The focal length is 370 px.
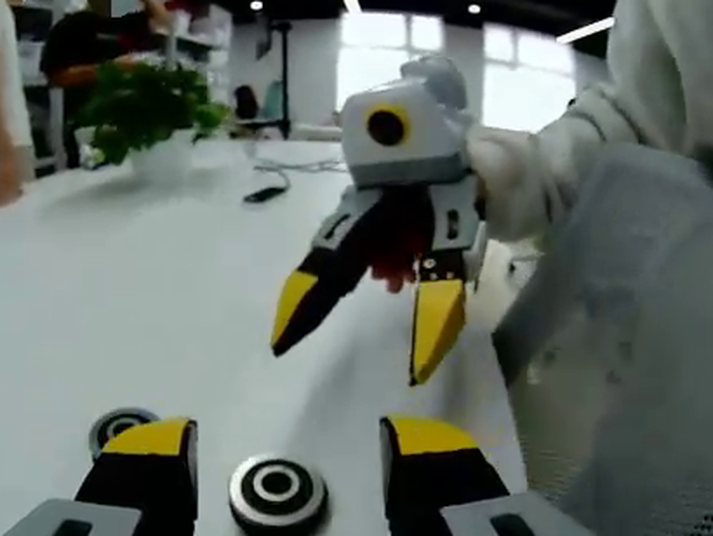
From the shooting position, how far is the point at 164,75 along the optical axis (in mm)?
604

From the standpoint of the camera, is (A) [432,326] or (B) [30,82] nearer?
(A) [432,326]

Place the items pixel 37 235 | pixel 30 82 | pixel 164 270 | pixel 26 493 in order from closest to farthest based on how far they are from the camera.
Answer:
pixel 26 493
pixel 164 270
pixel 37 235
pixel 30 82

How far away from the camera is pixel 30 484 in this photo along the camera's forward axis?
0.106 metres

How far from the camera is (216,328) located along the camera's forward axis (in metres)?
0.271

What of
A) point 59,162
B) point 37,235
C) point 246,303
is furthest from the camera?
point 59,162

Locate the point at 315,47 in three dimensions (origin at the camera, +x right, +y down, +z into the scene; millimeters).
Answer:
(-461, -3111, 4547)

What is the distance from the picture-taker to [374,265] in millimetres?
252

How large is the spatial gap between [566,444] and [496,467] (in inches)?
2.38

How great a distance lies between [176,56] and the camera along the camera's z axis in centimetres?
296.5

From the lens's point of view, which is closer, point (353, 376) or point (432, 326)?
point (432, 326)

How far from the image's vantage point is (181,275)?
1.137 feet

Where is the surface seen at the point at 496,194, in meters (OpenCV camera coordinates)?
(0.112, -0.056, 0.272)

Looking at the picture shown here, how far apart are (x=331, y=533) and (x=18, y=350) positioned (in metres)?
0.260

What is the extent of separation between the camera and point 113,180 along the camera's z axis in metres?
0.783

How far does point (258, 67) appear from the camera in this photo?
449.9 cm

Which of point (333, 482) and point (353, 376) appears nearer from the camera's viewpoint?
point (333, 482)

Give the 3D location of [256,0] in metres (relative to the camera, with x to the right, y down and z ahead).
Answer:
(-1.224, -3.745, 4.036)

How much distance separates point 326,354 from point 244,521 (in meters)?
0.147

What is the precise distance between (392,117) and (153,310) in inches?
9.64

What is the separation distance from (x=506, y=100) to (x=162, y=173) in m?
5.021

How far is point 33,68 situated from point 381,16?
4.367m

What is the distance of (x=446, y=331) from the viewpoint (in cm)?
15.9
